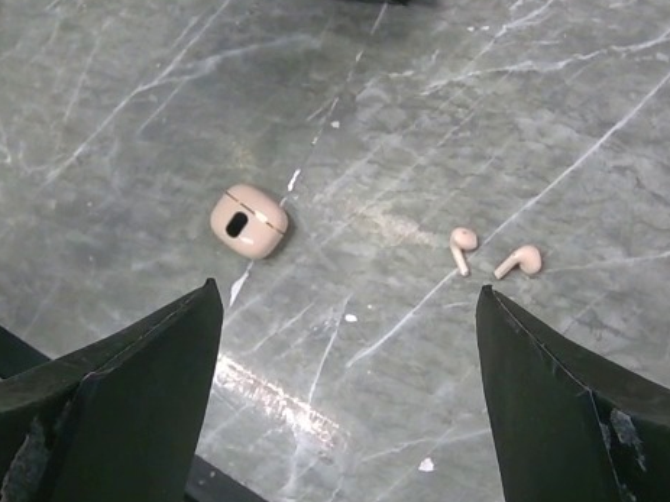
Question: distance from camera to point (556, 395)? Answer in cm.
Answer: 8.5 centimetres.

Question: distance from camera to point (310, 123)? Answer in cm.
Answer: 42.6 centimetres.

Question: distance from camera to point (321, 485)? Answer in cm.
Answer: 38.0 centimetres.

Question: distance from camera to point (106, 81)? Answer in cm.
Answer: 48.1 centimetres.

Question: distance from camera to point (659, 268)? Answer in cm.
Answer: 34.8 centimetres.

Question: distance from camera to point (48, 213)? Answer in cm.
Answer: 47.3 centimetres.

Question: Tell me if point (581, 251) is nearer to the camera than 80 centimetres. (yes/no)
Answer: Yes.

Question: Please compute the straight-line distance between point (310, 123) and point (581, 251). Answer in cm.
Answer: 21.2 centimetres.

